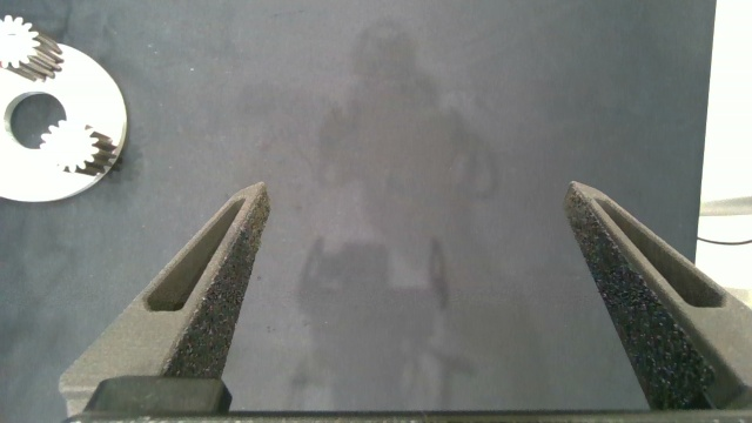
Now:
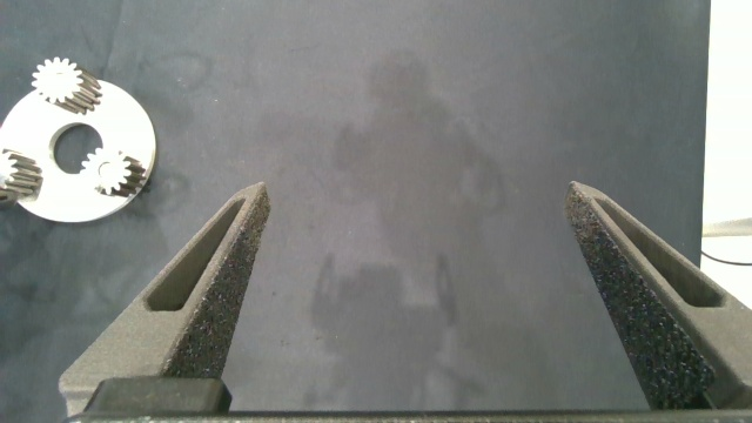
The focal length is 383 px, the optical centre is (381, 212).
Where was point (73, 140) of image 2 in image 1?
[32, 110]
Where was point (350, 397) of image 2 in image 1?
[340, 383]
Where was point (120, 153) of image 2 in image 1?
[87, 128]
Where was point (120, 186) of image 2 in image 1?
[86, 164]
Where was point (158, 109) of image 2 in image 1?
[127, 78]
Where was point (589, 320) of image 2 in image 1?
[584, 302]
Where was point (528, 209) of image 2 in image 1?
[525, 189]
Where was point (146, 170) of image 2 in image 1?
[116, 148]
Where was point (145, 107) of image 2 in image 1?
[113, 75]
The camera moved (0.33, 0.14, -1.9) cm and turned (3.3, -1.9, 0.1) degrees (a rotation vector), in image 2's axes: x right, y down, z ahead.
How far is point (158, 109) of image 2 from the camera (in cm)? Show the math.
Match in image 1: (127, 78)
Lens distortion: small
Corrected for the turn = (127, 78) rotated by (-3.3, 1.9, -0.1) degrees = (149, 105)
Parallax in x = 149 - 158 = -9 px, too small to triangulate
Depth by eye: about 36.9 cm
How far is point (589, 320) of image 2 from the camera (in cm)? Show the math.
Match in image 1: (584, 302)
Lens distortion: small
Corrected for the turn = (584, 302) rotated by (-3.3, 1.9, -0.1) degrees = (604, 327)
Parallax in x = 604 - 589 = 15 px
Pixels from centre = 604 - 381 = 223 px
Depth = (focal length * move right - pixels from centre * move ahead) / parallax = (383 * 0.33 - 223 * (-1.9)) / 15 = (126.39 - (-423.7)) / 15 = 550.09 / 15 = 36.7 cm
